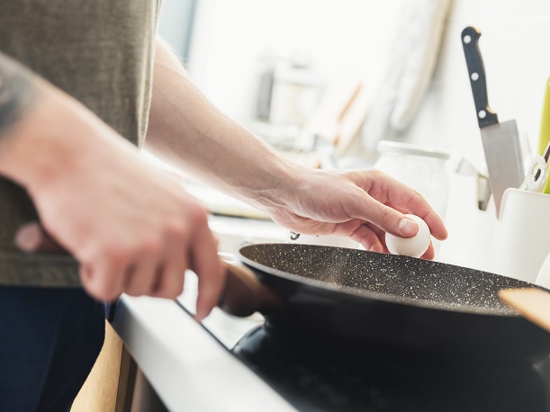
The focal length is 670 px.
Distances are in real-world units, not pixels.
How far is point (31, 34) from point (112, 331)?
0.32 meters

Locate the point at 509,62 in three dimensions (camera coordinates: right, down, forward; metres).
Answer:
(0.43, -0.26, 1.22)

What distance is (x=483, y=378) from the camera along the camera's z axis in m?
0.48

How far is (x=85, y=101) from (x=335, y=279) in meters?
0.32

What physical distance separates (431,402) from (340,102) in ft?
4.79

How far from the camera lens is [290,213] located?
800mm

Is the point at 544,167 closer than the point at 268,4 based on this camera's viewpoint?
Yes

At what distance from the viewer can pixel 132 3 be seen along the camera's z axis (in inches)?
18.1

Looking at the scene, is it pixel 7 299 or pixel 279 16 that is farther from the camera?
pixel 279 16

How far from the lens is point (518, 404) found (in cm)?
44

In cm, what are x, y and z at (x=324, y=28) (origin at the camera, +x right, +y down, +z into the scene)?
(17, -59, 223)

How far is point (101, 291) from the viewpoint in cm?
32

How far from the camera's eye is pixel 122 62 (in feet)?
1.49

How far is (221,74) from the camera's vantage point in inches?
96.0

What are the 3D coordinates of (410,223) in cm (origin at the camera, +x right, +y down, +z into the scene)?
(14, 2, 69)

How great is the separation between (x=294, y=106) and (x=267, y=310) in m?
1.66

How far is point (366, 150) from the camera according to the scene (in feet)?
5.56

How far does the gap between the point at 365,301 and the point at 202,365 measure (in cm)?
12

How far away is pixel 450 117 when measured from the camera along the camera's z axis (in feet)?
4.73

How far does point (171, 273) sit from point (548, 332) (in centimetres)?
27

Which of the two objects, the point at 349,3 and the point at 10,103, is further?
the point at 349,3

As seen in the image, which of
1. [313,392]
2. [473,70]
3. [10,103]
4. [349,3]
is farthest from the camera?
[349,3]

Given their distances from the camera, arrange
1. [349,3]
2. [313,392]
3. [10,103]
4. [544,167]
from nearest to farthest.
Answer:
[10,103], [313,392], [544,167], [349,3]
